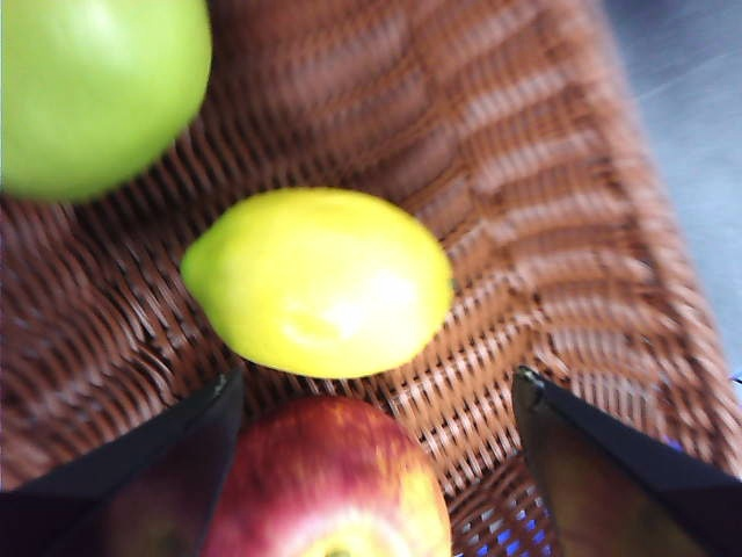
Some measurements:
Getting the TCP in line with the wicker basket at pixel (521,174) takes 51 millimeters to the right and 40 millimeters up.
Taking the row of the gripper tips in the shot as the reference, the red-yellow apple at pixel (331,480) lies below it.
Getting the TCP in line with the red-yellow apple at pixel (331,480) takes 13 millimeters to the left and 27 millimeters down.
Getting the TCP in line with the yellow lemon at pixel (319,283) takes 16 millimeters to the left and 21 millimeters up.
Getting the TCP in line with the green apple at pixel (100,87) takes 63 millimeters to the left and 70 millimeters up.
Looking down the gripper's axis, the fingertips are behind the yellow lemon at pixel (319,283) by 17 millimeters.
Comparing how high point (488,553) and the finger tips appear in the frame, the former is lower.
